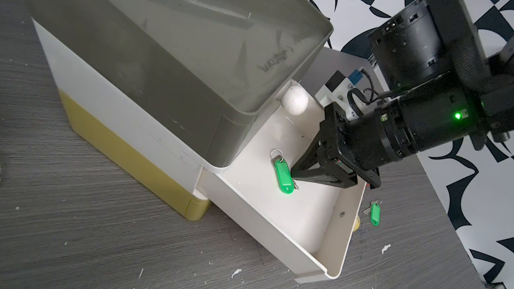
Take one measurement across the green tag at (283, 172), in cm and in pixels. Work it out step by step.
Actual span ~ 4.6 cm
Edge pixels: (279, 158), (289, 193)
Span in the image = sqrt((289 - 279)**2 + (193 - 158)**2) = 36 px
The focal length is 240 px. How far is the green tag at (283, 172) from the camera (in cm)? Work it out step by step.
Depth = focal length * actual span / span in the image = 240 * 4.6 / 36 = 30.7 cm
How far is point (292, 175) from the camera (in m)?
0.32
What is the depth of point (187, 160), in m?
0.22
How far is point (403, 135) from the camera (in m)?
0.23
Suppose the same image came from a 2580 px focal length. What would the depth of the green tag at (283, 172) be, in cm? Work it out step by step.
Depth = focal length * actual span / span in the image = 2580 * 4.6 / 36 = 329.7 cm
